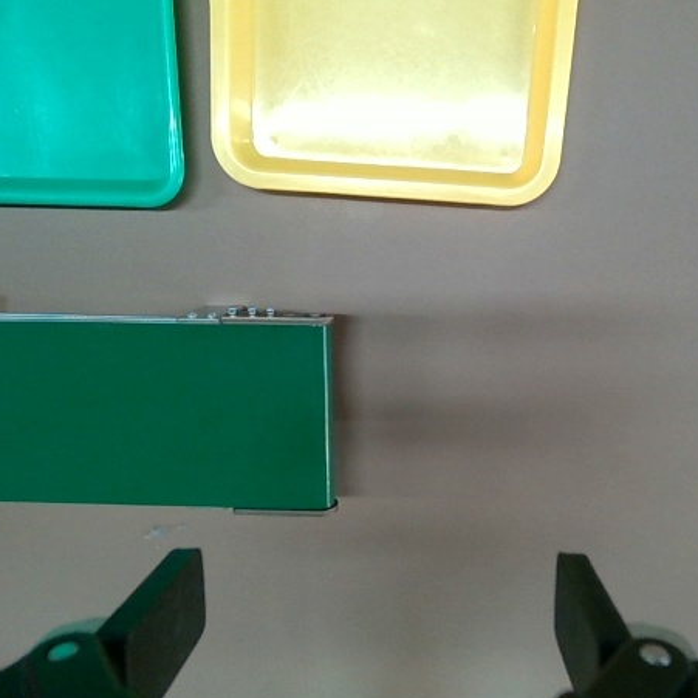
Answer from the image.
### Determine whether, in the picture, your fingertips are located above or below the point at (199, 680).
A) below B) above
B

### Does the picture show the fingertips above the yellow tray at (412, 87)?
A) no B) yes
A

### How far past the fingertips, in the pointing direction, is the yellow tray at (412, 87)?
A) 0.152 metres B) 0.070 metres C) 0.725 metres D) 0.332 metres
D

